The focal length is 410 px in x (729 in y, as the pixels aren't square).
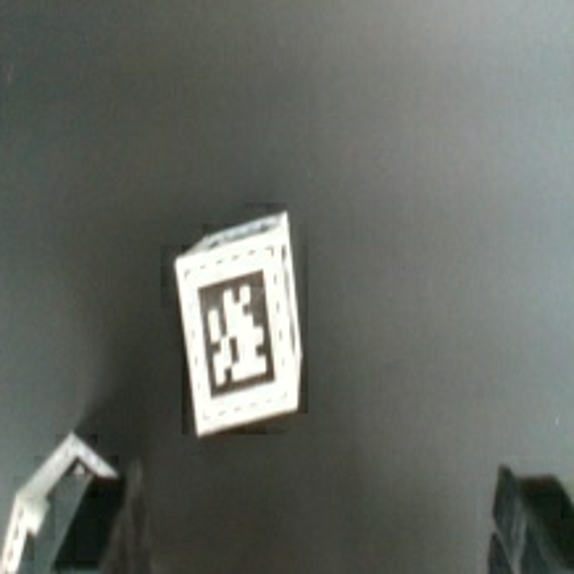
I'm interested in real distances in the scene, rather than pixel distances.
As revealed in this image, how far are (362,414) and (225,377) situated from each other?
0.055 m

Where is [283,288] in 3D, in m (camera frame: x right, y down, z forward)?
(-0.001, 0.000, 0.119)

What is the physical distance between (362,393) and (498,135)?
68mm

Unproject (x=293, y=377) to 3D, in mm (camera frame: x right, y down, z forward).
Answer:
(2, 15, 121)

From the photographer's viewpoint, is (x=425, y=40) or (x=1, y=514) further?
(x=1, y=514)

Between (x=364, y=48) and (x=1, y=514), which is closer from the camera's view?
(x=364, y=48)

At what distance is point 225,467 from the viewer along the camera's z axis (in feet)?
0.517

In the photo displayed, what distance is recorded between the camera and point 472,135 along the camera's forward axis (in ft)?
0.457

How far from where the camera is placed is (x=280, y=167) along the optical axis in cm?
14.5

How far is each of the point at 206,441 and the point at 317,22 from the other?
0.307 feet

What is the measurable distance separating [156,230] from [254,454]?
0.058 meters

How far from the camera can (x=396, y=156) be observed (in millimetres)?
142

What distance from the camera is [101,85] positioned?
0.481ft

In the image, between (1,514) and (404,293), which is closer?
(404,293)

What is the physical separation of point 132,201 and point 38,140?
0.036 metres

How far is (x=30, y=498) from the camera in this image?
0.133 meters

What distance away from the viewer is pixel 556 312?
0.143m

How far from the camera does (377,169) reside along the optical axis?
0.468 ft

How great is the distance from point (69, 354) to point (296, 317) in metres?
0.085

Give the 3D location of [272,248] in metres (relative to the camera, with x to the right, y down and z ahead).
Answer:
(-0.004, -0.006, 0.118)

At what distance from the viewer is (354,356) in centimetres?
15.0
